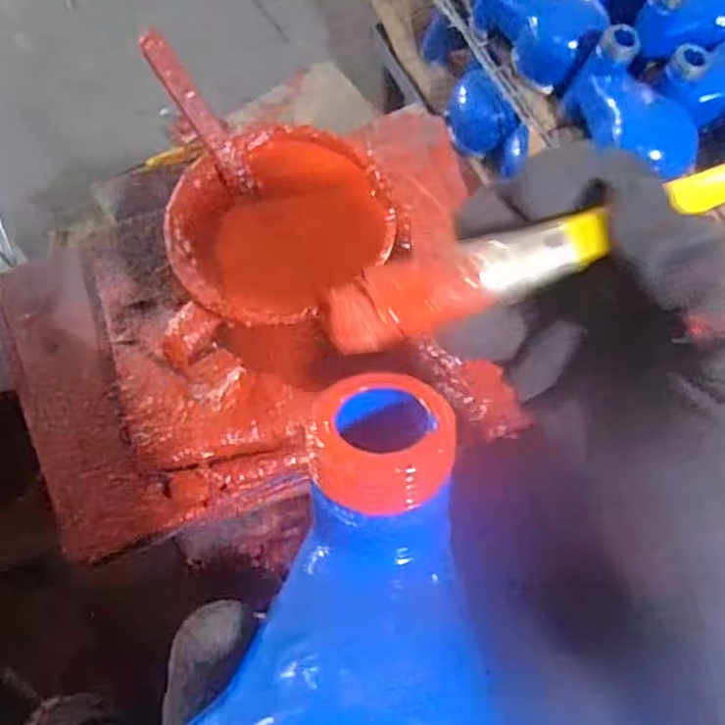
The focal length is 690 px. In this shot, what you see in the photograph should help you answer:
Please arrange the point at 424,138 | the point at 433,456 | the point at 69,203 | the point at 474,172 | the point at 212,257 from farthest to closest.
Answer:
the point at 69,203, the point at 474,172, the point at 424,138, the point at 212,257, the point at 433,456

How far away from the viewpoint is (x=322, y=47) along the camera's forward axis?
3.297 ft

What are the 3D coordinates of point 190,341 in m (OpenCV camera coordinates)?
(-0.095, -0.012, 0.382)

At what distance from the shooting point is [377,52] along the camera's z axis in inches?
32.21

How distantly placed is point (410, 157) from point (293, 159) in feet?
0.454

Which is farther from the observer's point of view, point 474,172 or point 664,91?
point 474,172

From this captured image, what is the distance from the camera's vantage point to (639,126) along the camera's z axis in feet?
1.957

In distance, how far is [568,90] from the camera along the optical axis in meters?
0.641

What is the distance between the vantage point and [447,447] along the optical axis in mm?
152

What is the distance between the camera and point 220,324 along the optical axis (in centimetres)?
38.9

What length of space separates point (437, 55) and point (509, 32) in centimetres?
14.5

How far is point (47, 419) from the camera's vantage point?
0.485 meters

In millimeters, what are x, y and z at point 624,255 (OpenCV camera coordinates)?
(69, -28, 184)

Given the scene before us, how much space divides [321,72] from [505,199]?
81.8cm

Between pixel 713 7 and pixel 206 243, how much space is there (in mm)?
575

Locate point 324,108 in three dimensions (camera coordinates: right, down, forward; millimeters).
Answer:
(-49, -334, 910)

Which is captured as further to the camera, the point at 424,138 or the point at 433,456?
the point at 424,138

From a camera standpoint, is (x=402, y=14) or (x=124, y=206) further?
(x=402, y=14)

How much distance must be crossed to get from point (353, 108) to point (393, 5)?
0.467 ft

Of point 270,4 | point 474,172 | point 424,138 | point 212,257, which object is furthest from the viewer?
point 270,4

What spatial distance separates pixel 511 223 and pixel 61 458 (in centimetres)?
38.7

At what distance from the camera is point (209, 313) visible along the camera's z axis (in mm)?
386

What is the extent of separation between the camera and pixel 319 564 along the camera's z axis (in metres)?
0.160
